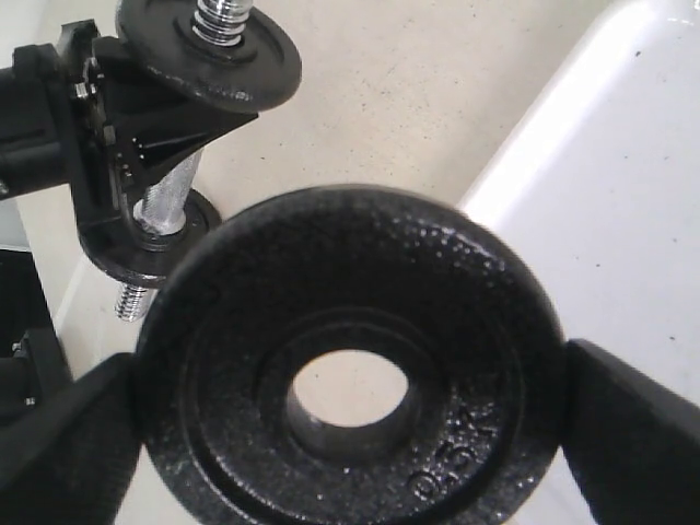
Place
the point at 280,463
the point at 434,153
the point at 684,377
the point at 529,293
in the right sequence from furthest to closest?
the point at 434,153
the point at 684,377
the point at 529,293
the point at 280,463

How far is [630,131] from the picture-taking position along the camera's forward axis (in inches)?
8.34

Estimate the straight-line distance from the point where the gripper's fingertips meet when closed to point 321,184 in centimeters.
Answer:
22.3

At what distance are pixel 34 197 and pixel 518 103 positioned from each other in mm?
657

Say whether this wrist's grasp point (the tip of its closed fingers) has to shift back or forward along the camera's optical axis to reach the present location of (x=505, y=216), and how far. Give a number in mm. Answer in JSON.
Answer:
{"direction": "forward", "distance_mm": 122}

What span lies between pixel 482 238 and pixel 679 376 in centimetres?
14.2

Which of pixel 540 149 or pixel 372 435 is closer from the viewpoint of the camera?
pixel 372 435

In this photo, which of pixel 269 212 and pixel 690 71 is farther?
pixel 690 71

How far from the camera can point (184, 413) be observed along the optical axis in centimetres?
9.7

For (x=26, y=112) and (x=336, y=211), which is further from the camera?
(x=26, y=112)

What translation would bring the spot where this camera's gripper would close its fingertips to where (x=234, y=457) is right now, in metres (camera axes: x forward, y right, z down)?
(-0.021, -0.022, 0.006)

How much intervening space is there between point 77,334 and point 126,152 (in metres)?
0.385

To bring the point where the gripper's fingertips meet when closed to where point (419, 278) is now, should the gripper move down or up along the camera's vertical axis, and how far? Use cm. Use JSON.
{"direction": "up", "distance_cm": 2.7}

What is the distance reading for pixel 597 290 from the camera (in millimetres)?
212

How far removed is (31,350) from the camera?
0.544 metres

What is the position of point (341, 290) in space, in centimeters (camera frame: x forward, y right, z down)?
(9.3, -0.1, 0.9)

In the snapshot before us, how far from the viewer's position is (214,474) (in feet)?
0.328

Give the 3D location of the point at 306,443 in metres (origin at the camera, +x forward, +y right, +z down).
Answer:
(0.078, -0.006, 0.030)

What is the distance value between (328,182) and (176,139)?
11.3 cm

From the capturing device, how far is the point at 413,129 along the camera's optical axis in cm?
28.7

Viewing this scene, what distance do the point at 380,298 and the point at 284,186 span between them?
0.882ft

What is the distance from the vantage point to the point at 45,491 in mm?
74

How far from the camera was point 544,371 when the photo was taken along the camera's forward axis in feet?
0.316

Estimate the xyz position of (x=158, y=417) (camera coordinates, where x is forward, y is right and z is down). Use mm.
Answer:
(97, -34, 32)

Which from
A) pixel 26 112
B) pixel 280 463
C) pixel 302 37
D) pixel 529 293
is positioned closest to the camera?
pixel 280 463

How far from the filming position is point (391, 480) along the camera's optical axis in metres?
0.067

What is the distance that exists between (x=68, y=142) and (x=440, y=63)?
0.593 feet
